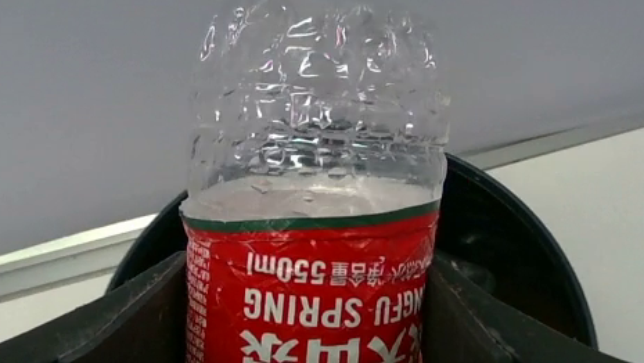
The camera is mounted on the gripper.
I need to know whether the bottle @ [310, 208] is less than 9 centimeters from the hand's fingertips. Yep
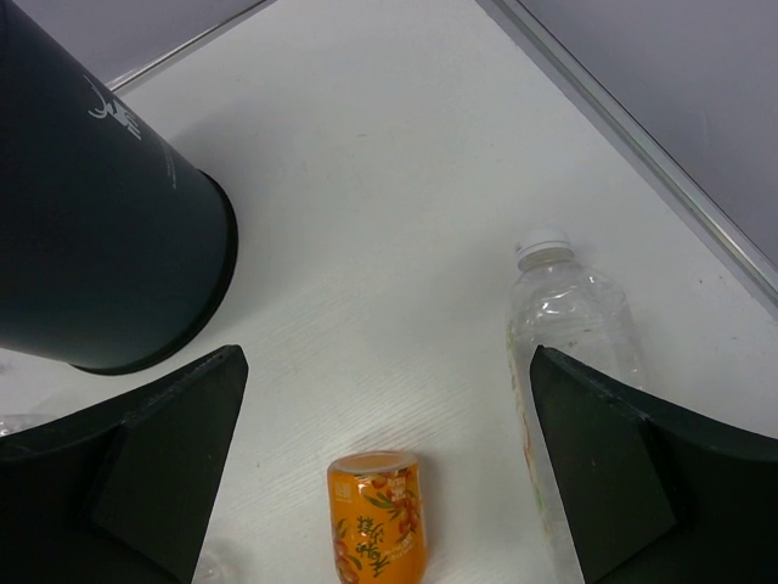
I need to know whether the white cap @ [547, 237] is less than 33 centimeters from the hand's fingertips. Yep
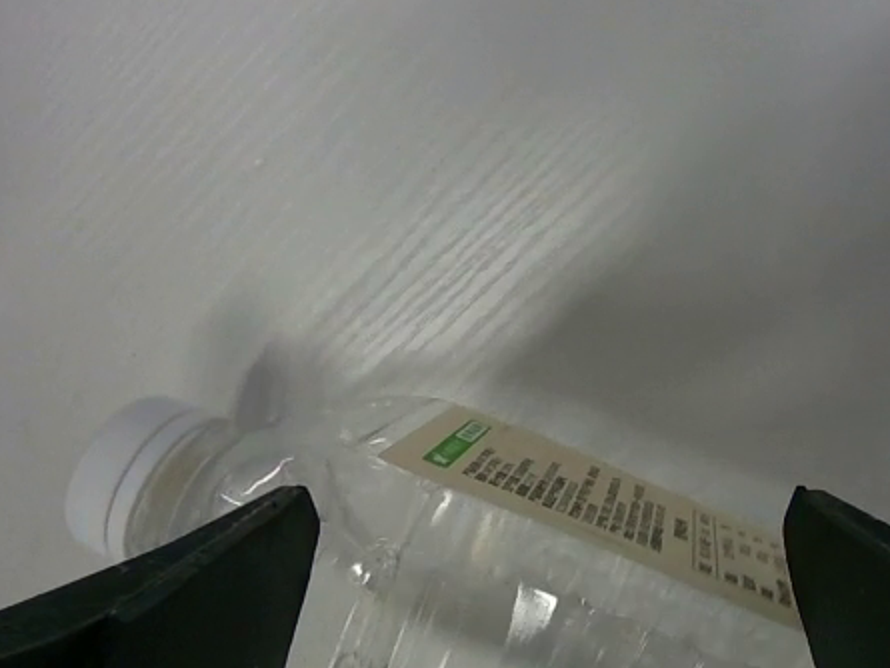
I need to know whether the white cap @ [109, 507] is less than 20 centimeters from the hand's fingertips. Yep
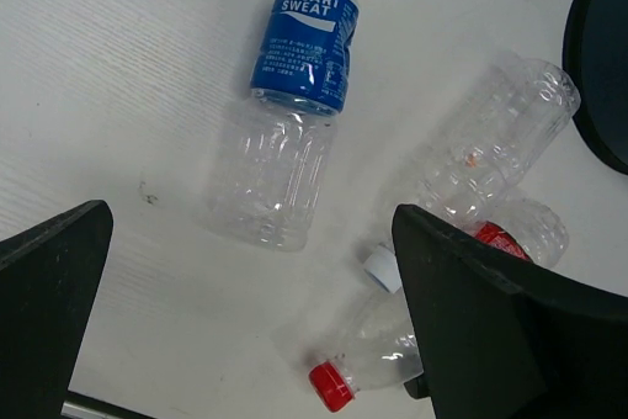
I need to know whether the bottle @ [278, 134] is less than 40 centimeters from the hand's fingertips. Yep
